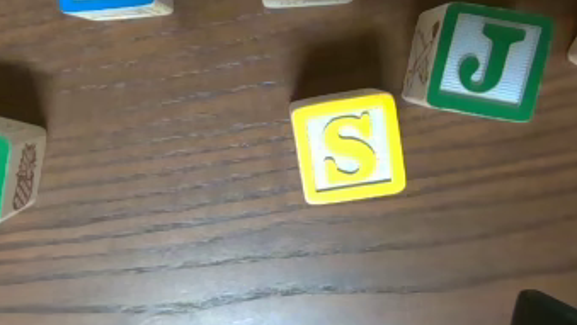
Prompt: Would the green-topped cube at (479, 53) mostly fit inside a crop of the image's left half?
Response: no

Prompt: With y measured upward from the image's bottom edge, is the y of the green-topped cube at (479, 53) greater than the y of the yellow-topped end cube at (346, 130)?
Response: yes

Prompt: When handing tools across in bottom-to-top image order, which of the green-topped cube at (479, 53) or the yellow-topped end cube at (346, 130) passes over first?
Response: the yellow-topped end cube

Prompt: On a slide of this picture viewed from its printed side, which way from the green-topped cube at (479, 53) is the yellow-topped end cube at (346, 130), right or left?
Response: left

